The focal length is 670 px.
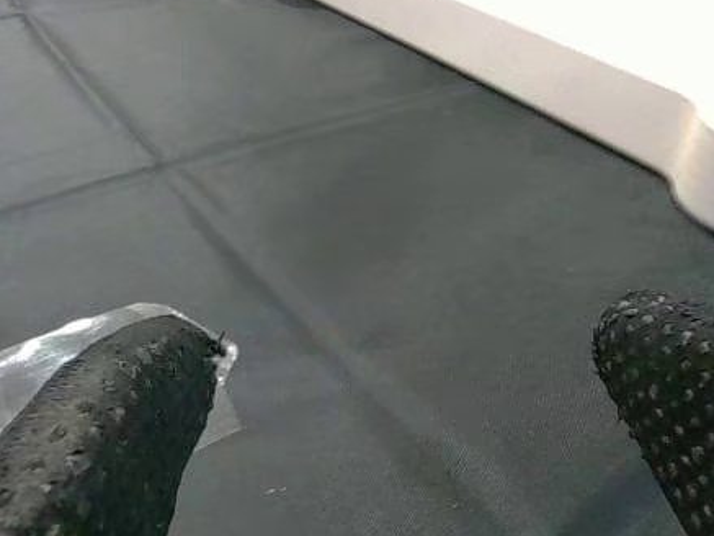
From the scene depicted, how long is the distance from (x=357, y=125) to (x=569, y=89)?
95 mm

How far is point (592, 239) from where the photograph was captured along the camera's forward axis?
230 mm

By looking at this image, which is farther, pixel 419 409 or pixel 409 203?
pixel 409 203

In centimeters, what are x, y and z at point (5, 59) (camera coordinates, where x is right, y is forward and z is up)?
(-17.0, 32.6, 10.1)

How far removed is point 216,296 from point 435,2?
0.719ft

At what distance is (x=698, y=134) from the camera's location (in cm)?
24.1

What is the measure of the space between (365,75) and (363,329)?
0.180m

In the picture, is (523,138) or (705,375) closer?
(705,375)

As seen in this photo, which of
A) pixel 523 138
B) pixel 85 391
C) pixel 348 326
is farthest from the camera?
pixel 523 138

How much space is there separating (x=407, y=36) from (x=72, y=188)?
0.673ft

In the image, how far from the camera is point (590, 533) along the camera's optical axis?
144mm

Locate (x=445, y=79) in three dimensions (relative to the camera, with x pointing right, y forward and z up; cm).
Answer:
(4.5, 33.6, 9.5)

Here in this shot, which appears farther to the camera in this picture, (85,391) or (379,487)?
(379,487)

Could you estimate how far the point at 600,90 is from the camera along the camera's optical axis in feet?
0.912

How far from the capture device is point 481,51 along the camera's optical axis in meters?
0.326

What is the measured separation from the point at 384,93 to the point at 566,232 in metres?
0.124

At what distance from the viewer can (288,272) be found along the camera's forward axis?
0.210 metres

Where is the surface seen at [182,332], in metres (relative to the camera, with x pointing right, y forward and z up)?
(-0.024, 0.091, -0.009)

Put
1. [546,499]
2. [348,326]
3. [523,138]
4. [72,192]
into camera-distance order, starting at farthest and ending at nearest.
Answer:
[523,138]
[72,192]
[348,326]
[546,499]

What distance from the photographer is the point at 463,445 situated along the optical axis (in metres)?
0.162

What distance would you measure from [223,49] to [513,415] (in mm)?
259

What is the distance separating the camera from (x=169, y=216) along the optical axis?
22.9 cm

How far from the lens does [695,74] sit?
25.2cm
